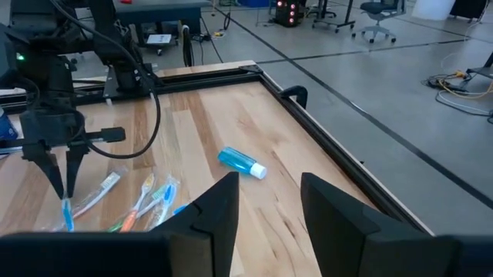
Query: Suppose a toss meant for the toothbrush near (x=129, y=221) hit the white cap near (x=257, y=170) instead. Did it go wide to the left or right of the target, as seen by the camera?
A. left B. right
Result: B
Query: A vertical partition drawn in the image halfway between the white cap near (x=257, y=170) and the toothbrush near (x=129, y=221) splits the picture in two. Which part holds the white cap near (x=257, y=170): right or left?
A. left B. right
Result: B
